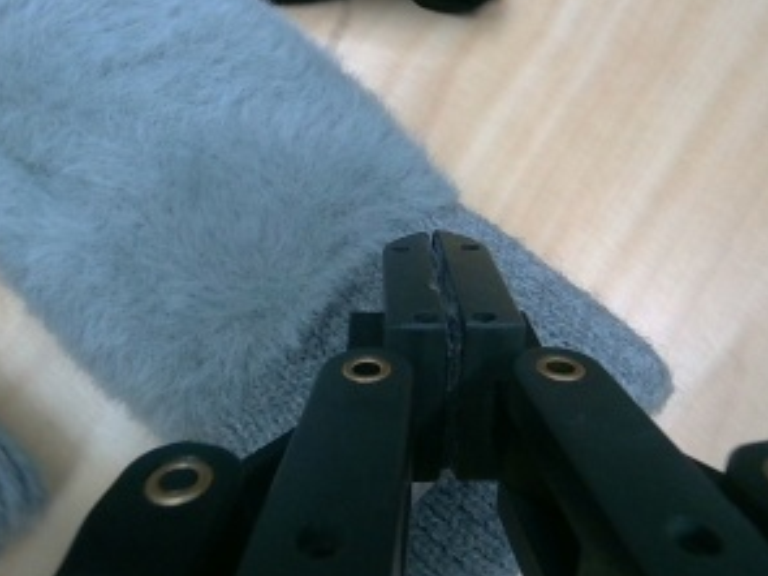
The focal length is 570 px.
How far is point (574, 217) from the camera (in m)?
0.154
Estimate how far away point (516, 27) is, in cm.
17.6
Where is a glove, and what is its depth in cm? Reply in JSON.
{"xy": [180, 181], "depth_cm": 13.8}
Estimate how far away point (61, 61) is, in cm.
14.4
